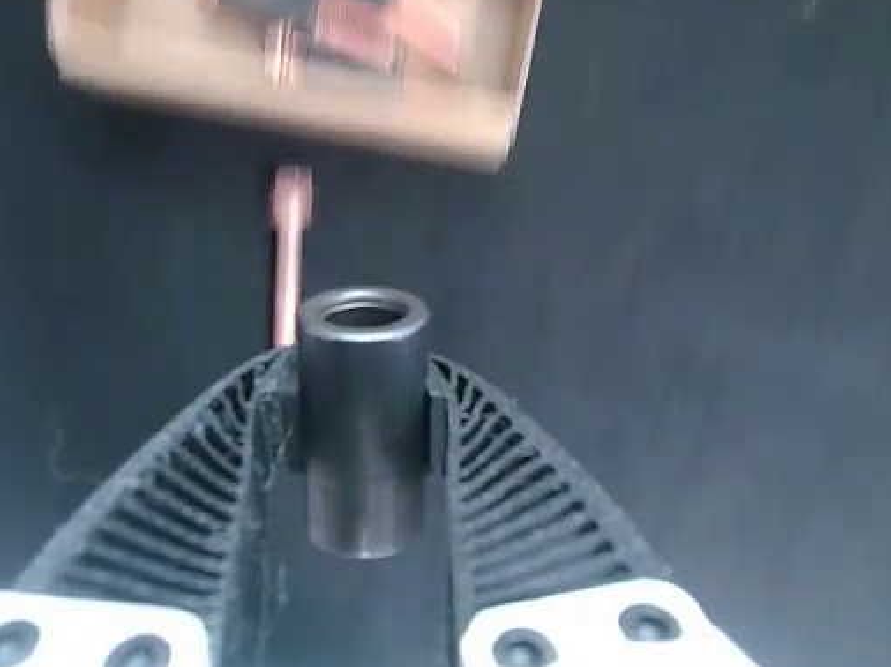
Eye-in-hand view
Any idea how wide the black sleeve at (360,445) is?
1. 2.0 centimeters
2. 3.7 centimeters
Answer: 1. 2.0 centimeters
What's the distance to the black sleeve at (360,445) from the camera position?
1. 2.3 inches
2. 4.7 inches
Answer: 2. 4.7 inches
